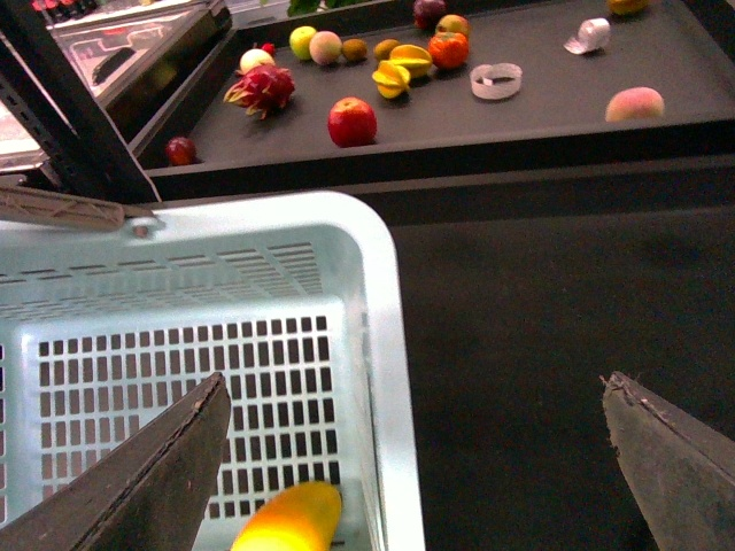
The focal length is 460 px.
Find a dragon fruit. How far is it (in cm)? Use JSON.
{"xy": [262, 86], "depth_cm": 101.9}
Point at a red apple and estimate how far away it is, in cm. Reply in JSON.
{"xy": [353, 121], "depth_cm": 86.1}
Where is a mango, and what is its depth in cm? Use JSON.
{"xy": [288, 520], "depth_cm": 32.5}
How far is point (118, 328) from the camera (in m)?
0.420
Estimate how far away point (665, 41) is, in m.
0.896
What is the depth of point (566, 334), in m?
0.528
